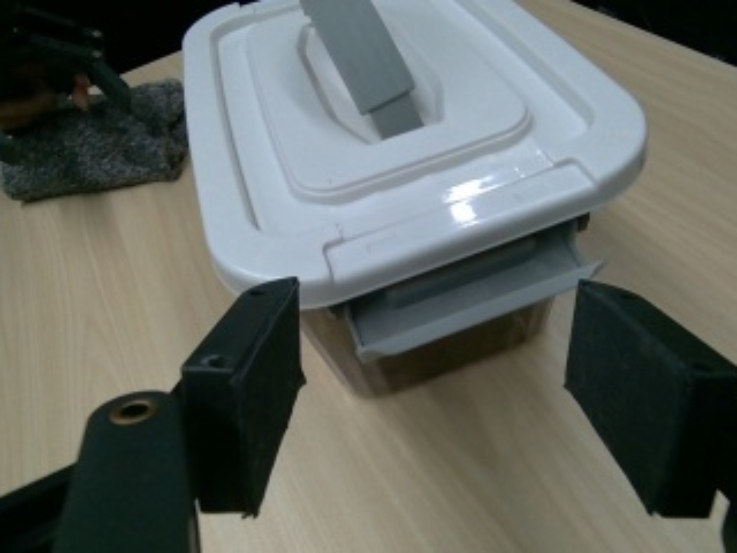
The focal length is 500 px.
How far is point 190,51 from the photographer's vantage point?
0.921 ft

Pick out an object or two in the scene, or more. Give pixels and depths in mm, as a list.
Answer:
- grey latch [468, 302]: 176 mm

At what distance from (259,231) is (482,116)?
0.326 feet

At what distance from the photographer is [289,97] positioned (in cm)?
22.9

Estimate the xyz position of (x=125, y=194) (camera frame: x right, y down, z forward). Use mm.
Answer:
(-208, -70, 436)

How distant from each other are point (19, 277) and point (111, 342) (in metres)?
0.123

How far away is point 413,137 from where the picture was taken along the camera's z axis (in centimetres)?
19.7

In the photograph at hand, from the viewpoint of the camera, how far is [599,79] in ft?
0.653

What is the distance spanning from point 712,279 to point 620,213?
7.0 cm

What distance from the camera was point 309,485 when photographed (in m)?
0.251

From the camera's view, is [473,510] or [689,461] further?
[473,510]

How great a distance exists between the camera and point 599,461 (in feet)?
0.759

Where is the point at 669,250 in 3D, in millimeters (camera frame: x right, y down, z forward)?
(185, -16, 300)

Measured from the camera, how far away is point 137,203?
42.6 centimetres

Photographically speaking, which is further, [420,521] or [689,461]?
[420,521]

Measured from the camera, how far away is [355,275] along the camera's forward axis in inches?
6.31

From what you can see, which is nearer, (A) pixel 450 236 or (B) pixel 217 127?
(A) pixel 450 236

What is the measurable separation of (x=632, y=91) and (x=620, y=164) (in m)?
0.290
